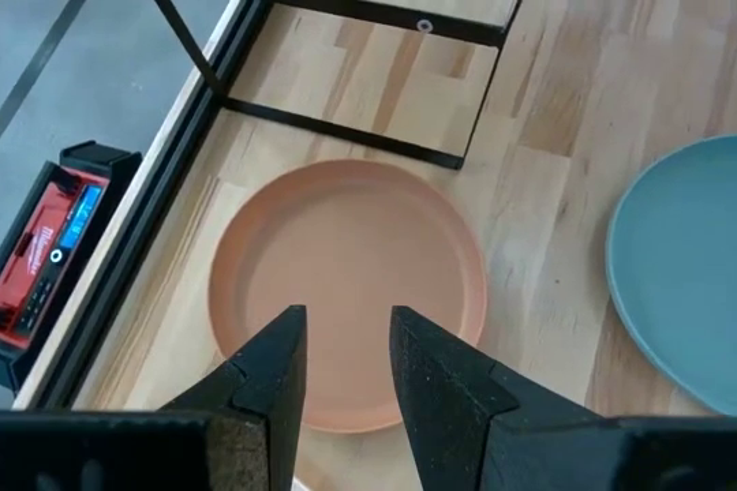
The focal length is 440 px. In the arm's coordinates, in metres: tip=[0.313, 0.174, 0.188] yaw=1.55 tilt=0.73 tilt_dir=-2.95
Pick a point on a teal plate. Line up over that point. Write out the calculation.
Teal plate: pixel (676, 246)
Going straight down, the gripper lands at: (385, 381)
Gap right in the image ≈ 0.193 m
Gap up in the image ≈ 0.082 m
Image right, in the arm's axes = (cos(yaw), sin(yaw)) = (cos(1.55), sin(1.55)) = (0.021, 1.000)
Image up, in the arm's axes = (-sin(yaw), cos(yaw)) = (-1.000, 0.021)
Move = gap right * image right + gap up * image up = 0.193 * (0.021, 1.000) + 0.082 * (-1.000, 0.021) = (-0.078, 0.195) m
Goal = tip + move = (0.313, 0.174) + (-0.078, 0.195) = (0.235, 0.369) m
Distance to move = sqrt((-0.078)^2 + 0.195^2) = 0.210 m
Lined up before the move (within 0.02 m)? 0.210 >= 0.02, so no
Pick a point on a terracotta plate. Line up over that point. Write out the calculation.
Terracotta plate: pixel (348, 243)
Going straight down, the gripper lands at: (385, 381)
Gap right in the image ≈ -0.021 m
Gap up in the image ≈ 0.098 m
Image right, in the arm's axes = (cos(yaw), sin(yaw)) = (cos(1.55), sin(1.55)) = (0.021, 1.000)
Image up, in the arm's axes = (-sin(yaw), cos(yaw)) = (-1.000, 0.021)
Move = gap right * image right + gap up * image up = -0.021 * (0.021, 1.000) + 0.098 * (-1.000, 0.021) = (-0.098, -0.019) m
Goal = tip + move = (0.313, 0.174) + (-0.098, -0.019) = (0.215, 0.155) m
Distance to move = sqrt((-0.098)^2 + (-0.019)^2) = 0.100 m
Lined up before the move (within 0.02 m)? 0.100 >= 0.02, so no
